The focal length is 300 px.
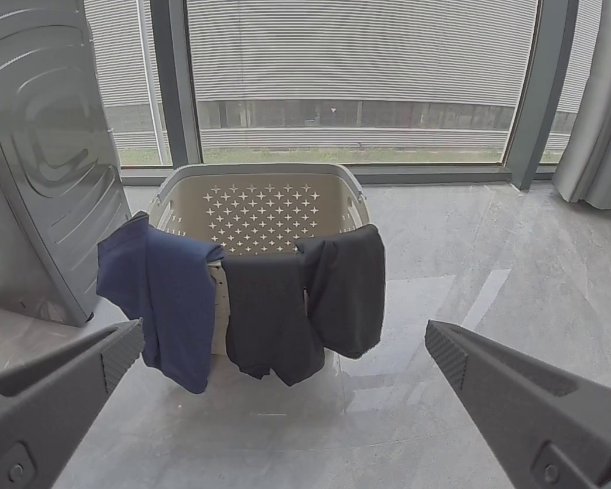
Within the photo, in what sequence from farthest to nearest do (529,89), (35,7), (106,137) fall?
1. (529,89)
2. (106,137)
3. (35,7)

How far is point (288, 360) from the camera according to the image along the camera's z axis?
532 millimetres

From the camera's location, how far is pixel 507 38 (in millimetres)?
947

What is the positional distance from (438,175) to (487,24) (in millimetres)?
670

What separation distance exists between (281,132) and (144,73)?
1.963ft

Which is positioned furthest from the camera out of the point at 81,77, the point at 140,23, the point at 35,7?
the point at 140,23

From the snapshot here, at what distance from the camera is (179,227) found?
24.11 inches

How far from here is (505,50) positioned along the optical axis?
0.981 m

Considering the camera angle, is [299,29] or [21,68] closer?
[21,68]

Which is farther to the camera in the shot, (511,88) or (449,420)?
(511,88)

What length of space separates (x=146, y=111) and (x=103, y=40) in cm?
33.6

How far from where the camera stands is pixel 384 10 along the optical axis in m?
0.869

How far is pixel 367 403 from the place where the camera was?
612 millimetres

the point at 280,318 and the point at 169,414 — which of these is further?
the point at 169,414

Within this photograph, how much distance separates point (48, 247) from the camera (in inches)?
20.19

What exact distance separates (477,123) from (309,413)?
129.6 cm

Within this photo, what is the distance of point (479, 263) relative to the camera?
36.36 inches

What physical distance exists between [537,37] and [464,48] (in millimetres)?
365

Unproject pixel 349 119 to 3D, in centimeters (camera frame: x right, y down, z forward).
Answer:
(18.6, -49.7, 115.2)

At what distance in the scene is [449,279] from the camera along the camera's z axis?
875 millimetres

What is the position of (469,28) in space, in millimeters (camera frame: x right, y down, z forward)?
(675, -796, 921)

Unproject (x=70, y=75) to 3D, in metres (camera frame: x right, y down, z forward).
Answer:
(-0.526, -0.352, 0.485)

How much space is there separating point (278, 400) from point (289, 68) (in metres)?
1.038
